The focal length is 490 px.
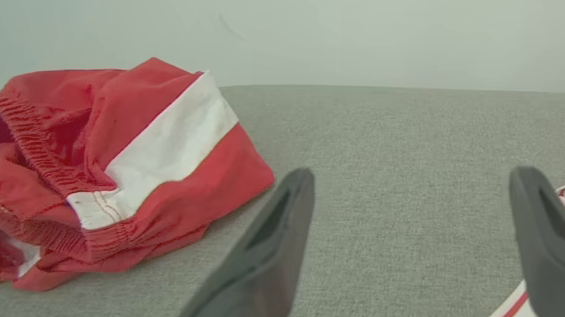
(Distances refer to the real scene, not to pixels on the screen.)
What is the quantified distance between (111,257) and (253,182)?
95 millimetres

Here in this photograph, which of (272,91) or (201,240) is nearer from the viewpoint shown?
(201,240)

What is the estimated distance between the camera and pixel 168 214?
0.294 metres

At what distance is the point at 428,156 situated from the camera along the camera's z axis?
36.5cm

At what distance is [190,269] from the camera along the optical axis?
0.986 ft

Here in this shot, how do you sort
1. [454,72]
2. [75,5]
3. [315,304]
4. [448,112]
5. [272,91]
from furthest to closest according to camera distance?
[75,5] > [454,72] > [272,91] > [448,112] > [315,304]

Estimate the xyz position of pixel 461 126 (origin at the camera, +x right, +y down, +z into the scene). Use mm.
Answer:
(153, -28, 402)

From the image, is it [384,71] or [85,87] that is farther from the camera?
[384,71]

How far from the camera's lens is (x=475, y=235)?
281 millimetres

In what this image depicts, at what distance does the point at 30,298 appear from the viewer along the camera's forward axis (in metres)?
0.312

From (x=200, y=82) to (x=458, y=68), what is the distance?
42.7 centimetres

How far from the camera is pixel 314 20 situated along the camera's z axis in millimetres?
684

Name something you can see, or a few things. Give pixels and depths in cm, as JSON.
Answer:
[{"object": "shorts", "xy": [95, 163], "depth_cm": 30.2}]

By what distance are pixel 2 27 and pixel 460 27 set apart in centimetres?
67.7

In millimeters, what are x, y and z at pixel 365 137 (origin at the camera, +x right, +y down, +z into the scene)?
(69, -18, 408)

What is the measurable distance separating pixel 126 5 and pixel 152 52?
0.233ft

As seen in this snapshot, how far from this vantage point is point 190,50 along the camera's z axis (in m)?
0.761

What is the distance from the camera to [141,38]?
2.547 feet
